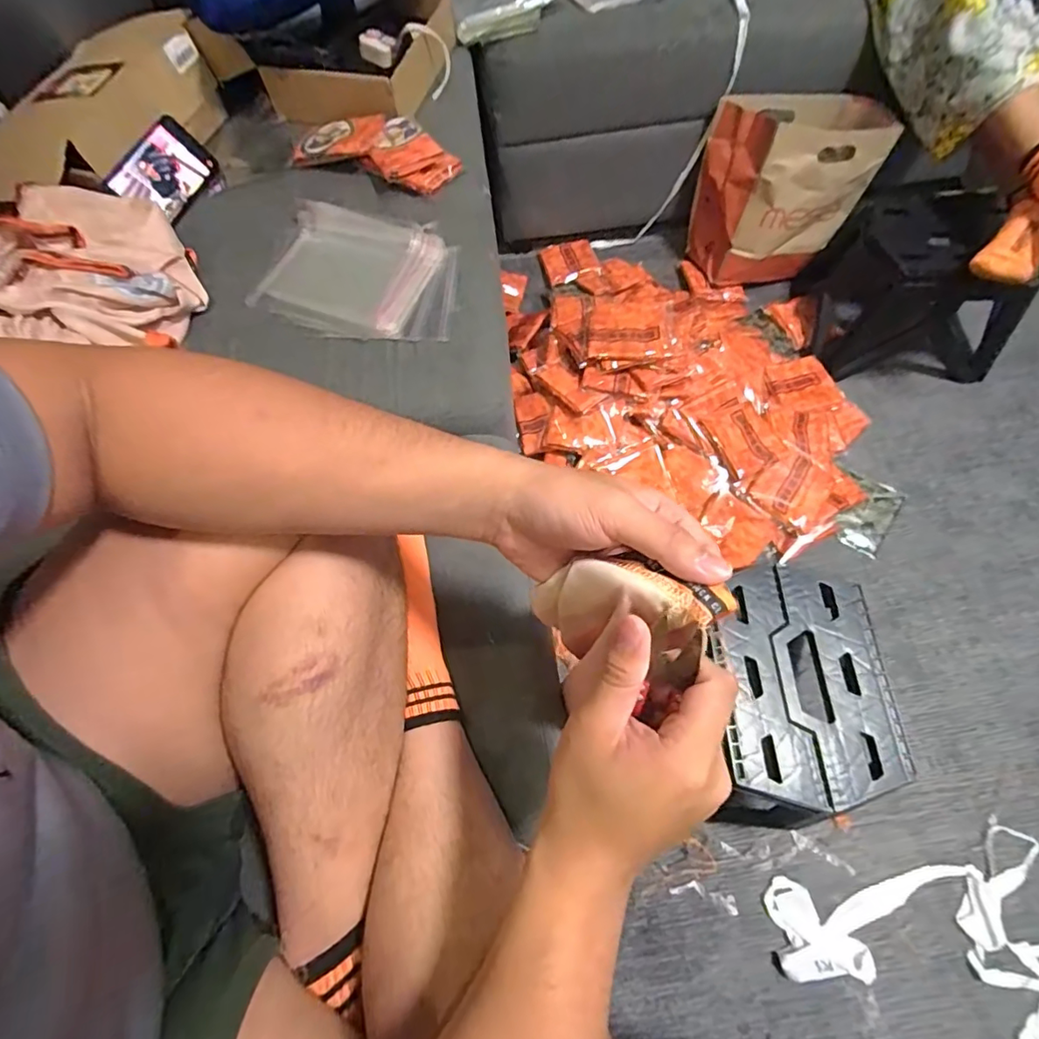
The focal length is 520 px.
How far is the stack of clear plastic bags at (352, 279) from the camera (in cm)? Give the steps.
Endpoints: (253, 290), (449, 336)
True size ≈ 25.0 cm
Apparent size = √((449 - 253)² + (336 - 290)²) = 201 px
Distance = focal length × true size / apparent size = 520 × 25.0 / 201 = 64.7 cm
